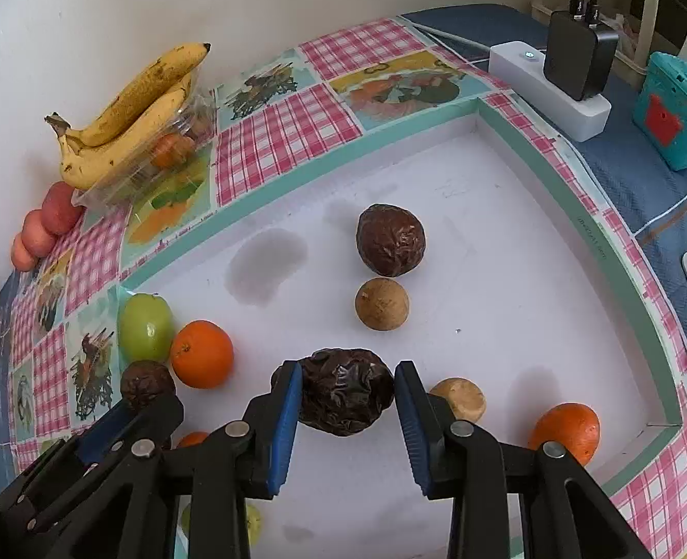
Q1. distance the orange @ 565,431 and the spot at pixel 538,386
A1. approximately 3.4 cm

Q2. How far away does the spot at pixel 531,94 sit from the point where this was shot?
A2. approximately 19.3 cm

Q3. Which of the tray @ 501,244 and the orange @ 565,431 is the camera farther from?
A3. the tray

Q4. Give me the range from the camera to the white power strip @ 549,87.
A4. approximately 17.1 cm

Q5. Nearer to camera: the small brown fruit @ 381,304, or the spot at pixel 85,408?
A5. the small brown fruit @ 381,304

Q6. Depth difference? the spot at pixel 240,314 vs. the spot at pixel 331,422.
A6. approximately 7.4 cm

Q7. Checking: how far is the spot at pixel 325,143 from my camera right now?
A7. approximately 22.0 cm

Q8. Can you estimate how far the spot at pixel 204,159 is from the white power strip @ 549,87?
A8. approximately 30.8 cm

